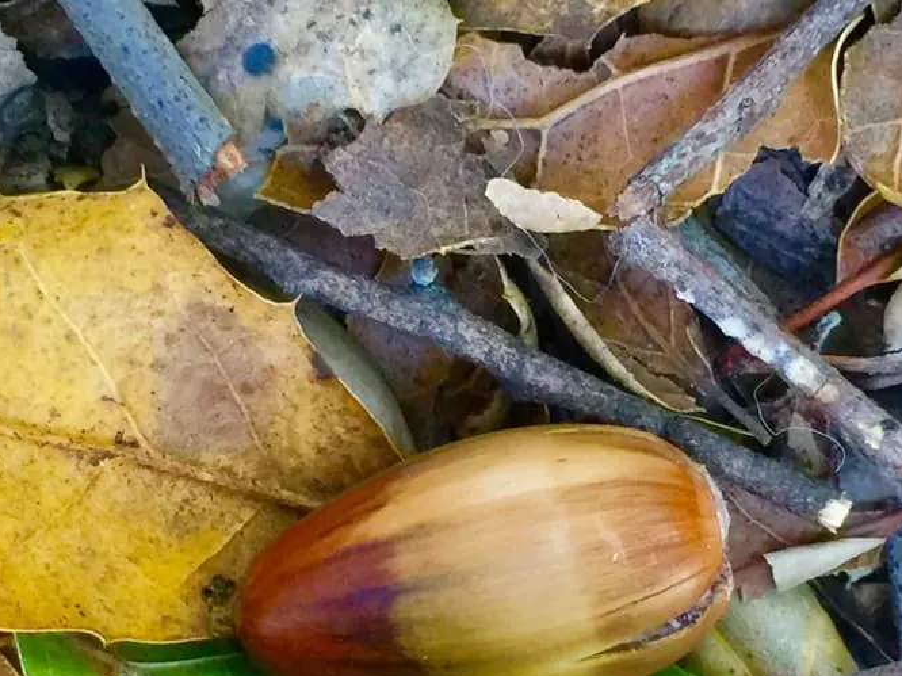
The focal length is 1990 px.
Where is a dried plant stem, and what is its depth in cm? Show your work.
Position in the image: (505, 358)
Edge pixels: (167, 197), (849, 508)
Span in the image = sqrt((849 - 167)**2 + (508 - 197)**2) = 750 px
Real span ~ 4.4 cm
Distance from the camera = focal length * real span / span in the image = 1990 * 4.4 / 750 = 11.7 cm
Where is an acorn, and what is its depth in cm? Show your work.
Position in the image: (495, 576)
Edge pixels: (236, 622), (723, 530)
Span in the image = sqrt((723 - 236)**2 + (622 - 530)**2) = 496 px
Real span ~ 2.7 cm
Distance from the camera = focal length * real span / span in the image = 1990 * 2.7 / 496 = 10.8 cm
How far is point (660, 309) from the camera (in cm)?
12.2
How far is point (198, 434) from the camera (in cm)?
11.1
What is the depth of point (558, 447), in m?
0.109
